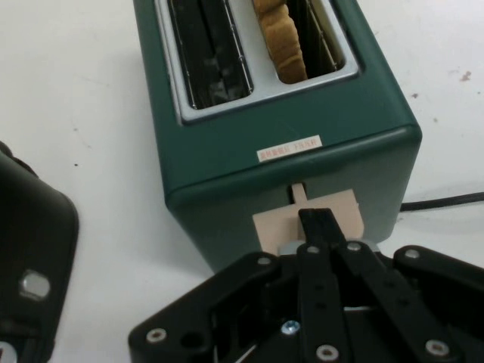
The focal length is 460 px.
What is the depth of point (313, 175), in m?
0.220
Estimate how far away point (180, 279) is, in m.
0.367
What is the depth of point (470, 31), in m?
0.432
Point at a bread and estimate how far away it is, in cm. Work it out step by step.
Location: (277, 26)
Endpoints: (266, 44), (297, 34)
Size in pixels = √((297 − 266)² + (44 − 34)²) = 33 px
Actual size ≈ 1.7 cm
Depth = focal length × actual size / size in pixels = 460 × 1.7 / 33 = 23.7 cm
